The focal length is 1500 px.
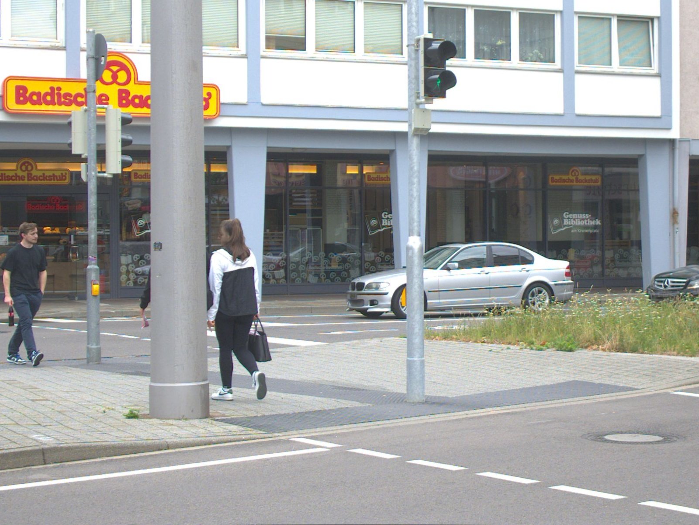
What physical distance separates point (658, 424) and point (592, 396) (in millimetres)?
1722

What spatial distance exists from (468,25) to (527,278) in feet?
27.8

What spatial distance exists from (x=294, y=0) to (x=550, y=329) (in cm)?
1499

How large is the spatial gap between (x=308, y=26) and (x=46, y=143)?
20.7ft

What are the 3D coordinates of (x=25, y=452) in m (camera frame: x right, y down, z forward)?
(-2.21, 1.28, 10.24)

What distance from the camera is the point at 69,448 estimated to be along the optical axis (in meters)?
10.4

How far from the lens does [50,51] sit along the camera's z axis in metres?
30.3

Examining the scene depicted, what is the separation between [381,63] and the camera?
32989 millimetres

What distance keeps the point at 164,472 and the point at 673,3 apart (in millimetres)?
28415

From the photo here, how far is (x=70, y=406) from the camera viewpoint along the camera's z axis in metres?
13.4

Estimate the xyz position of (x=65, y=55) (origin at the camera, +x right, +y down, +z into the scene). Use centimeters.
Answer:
(-577, -418, 3043)

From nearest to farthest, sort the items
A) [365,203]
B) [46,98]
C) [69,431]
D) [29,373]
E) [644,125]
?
[69,431], [29,373], [46,98], [644,125], [365,203]

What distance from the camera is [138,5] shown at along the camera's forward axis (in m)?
31.2

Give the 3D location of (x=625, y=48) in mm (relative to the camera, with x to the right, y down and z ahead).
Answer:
(6534, -5024, 35420)

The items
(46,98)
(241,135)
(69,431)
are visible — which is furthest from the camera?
(241,135)

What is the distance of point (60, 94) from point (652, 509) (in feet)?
76.6

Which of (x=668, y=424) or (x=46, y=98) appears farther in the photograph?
(x=46, y=98)

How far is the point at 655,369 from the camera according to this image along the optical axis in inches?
629

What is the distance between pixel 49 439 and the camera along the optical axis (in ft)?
35.9

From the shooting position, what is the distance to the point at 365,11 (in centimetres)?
3301

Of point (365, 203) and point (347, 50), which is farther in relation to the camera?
point (365, 203)

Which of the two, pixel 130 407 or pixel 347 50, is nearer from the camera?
pixel 130 407

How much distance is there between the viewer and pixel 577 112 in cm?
3484
